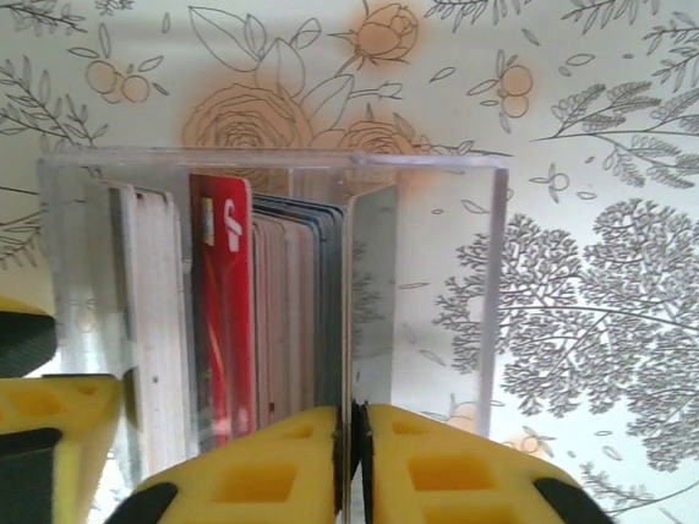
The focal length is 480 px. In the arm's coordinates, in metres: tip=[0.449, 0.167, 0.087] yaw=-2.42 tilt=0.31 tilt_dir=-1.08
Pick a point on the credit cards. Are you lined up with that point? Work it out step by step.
Credit cards: at (222, 306)
Going straight down, the gripper lands at: (347, 394)
Gap right in the image: about -0.026 m
Gap up in the image: about 0.020 m
Image right, in the arm's axes = (cos(yaw), sin(yaw)) = (cos(-2.42), sin(-2.42)) = (-0.751, -0.661)
Image up, in the arm's axes = (-sin(yaw), cos(yaw)) = (0.661, -0.751)
Move = gap right * image right + gap up * image up = -0.026 * (-0.751, -0.661) + 0.020 * (0.661, -0.751) = (0.033, 0.002) m
Goal = tip + move = (0.449, 0.167) + (0.033, 0.002) = (0.482, 0.169) m
Distance to move = sqrt(0.033^2 + 0.002^2) = 0.033 m
Lined up (within 0.02 m)? 0.033 >= 0.02, so no
